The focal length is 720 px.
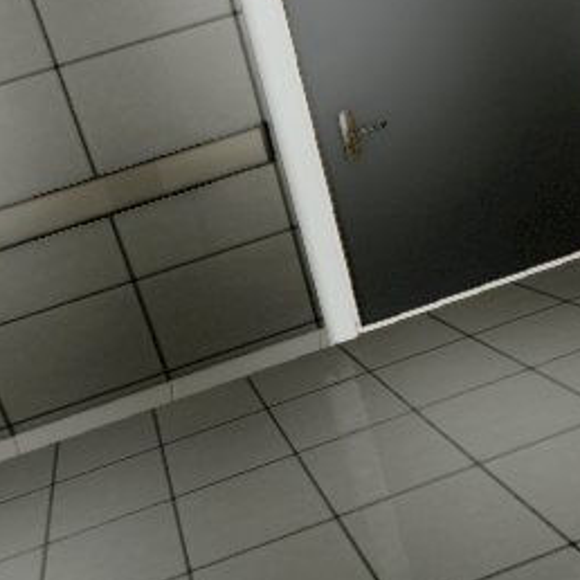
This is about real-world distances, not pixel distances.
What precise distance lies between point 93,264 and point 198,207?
565mm

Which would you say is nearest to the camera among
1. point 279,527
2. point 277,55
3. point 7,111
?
point 279,527

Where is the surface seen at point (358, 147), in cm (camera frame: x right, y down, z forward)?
(32, -66, 359)

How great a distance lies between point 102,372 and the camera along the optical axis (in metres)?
3.49

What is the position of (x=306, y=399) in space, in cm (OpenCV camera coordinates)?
(7, 50, 319)

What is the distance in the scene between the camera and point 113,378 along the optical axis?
138 inches

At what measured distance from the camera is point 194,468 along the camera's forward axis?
282cm

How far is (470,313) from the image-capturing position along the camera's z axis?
144 inches

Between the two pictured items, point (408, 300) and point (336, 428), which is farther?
point (408, 300)

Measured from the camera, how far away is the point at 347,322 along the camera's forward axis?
3.74 meters

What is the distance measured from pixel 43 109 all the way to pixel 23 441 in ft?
5.14

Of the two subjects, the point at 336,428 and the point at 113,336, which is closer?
the point at 336,428

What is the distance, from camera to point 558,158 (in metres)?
3.88

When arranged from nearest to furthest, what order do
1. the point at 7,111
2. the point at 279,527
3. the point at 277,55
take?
the point at 279,527 → the point at 7,111 → the point at 277,55

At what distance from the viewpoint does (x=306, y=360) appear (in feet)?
11.9

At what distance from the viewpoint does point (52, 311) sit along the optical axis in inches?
133

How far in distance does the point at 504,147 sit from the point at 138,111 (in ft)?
5.95

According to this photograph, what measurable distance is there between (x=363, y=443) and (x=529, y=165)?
191 cm

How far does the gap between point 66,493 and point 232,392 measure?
3.12 feet

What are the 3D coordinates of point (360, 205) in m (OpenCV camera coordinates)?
(0.34, -0.39, 3.65)

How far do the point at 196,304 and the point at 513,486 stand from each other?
1.86m

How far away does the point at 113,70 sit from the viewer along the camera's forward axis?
10.7 feet
